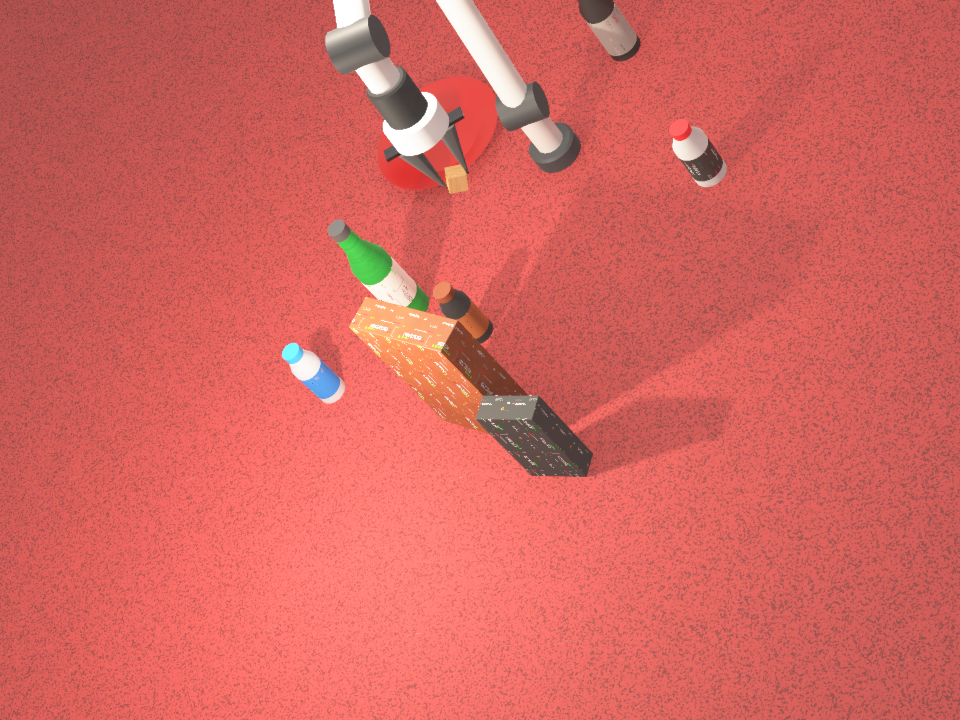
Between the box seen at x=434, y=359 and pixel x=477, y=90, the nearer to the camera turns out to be the box seen at x=434, y=359.
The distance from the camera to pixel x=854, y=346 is three hundred centimetres.
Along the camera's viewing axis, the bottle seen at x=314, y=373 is three hundred thirty-seven centimetres out.
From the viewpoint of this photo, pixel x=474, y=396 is three hundred ten centimetres away.
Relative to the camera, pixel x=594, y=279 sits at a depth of three hundred twenty-nine centimetres.
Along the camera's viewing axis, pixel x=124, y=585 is three hundred forty-four centimetres out.
